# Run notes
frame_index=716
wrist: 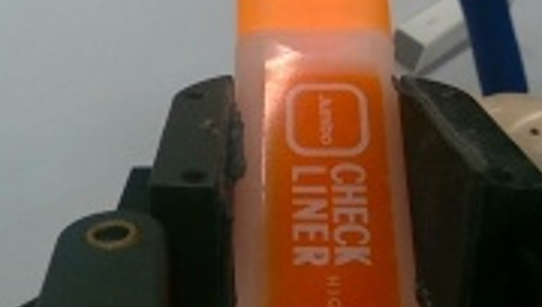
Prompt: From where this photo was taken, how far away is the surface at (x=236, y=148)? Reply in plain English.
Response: The surface at (x=236, y=148) has a depth from the camera of 88 millimeters.

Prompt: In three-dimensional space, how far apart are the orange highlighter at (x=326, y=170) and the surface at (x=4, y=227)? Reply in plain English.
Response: As the crow flies, the orange highlighter at (x=326, y=170) to the surface at (x=4, y=227) is 168 millimeters.

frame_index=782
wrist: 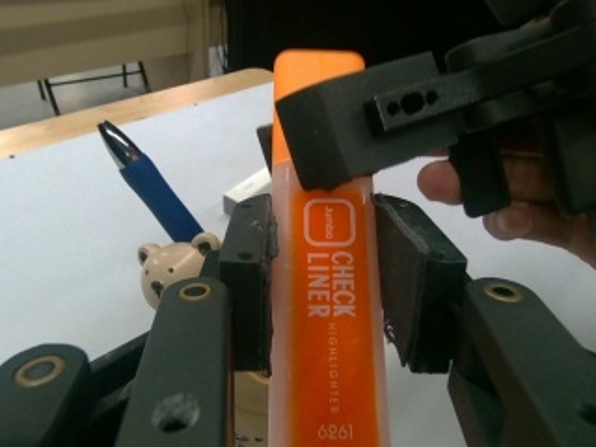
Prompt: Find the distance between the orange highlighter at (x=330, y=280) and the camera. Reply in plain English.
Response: From the lens, the orange highlighter at (x=330, y=280) is about 87 millimeters away.

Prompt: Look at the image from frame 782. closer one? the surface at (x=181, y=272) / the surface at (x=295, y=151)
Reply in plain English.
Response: Between the surface at (x=295, y=151) and the surface at (x=181, y=272), the nearer to the camera turns out to be the surface at (x=295, y=151).

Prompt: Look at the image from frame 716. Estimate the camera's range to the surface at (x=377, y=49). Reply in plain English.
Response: The surface at (x=377, y=49) lies at roughly 95 millimeters from the camera.

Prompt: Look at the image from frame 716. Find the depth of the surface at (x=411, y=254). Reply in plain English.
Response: The surface at (x=411, y=254) lies at roughly 86 millimeters from the camera.

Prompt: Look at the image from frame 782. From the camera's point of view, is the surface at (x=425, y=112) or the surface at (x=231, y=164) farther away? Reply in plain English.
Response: Comparing how far the surface at (x=231, y=164) and the surface at (x=425, y=112) are from the camera, the farther is the surface at (x=231, y=164).

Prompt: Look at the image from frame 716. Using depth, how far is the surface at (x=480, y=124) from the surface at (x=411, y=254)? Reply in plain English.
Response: The distance of the surface at (x=480, y=124) from the surface at (x=411, y=254) is about 19 millimeters.

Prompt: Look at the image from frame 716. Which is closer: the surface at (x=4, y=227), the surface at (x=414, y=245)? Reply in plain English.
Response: In the depth comparison of the surface at (x=4, y=227) and the surface at (x=414, y=245), the closer one is the surface at (x=414, y=245).

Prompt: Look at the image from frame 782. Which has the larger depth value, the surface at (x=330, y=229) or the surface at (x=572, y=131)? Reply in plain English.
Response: As for the surface at (x=330, y=229) and the surface at (x=572, y=131), the farther away is the surface at (x=572, y=131).

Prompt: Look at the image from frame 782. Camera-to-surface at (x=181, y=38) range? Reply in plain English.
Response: Looking through the camera, the surface at (x=181, y=38) is about 1674 millimeters away.

